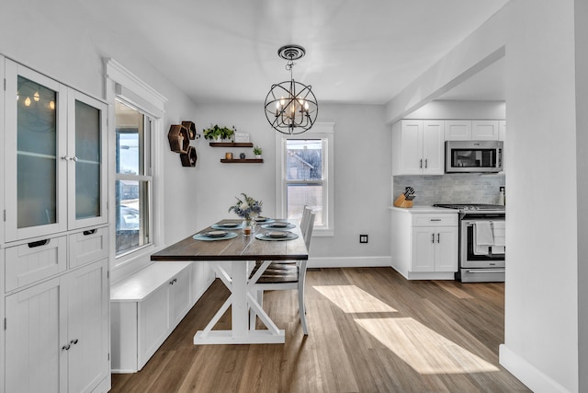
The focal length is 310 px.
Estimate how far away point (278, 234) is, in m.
2.557
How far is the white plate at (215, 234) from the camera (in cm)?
262.3
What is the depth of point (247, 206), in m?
2.619
